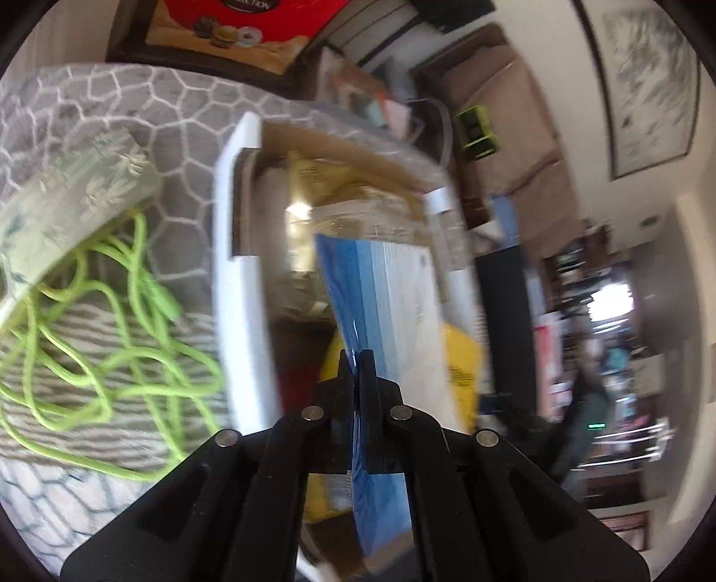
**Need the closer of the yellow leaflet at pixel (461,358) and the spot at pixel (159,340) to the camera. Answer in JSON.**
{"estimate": "spot at pixel (159,340)"}

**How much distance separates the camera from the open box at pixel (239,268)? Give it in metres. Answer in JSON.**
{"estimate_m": 0.096}

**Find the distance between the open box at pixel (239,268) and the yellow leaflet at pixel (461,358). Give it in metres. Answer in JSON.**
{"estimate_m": 0.161}

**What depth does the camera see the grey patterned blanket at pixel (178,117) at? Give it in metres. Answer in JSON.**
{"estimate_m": 0.138}

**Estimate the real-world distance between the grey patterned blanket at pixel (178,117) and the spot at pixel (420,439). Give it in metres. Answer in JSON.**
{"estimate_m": 0.228}

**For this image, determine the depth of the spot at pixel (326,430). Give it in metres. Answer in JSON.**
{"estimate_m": 0.074}

